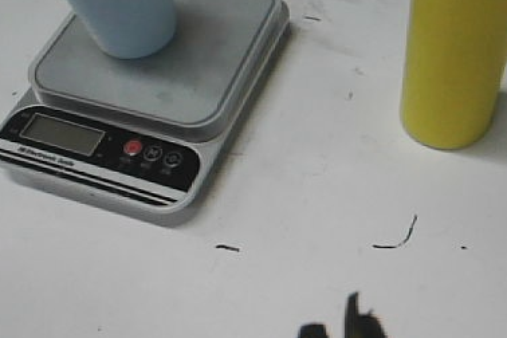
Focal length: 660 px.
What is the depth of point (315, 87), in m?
0.489
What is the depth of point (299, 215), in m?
0.429
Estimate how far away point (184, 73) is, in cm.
44.8
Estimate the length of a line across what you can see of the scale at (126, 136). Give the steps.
Actual span ~ 15.0 cm
Edges: (55, 35), (234, 132)
Span in pixels = sqrt((234 - 55)**2 + (132 - 35)**2) = 204 px
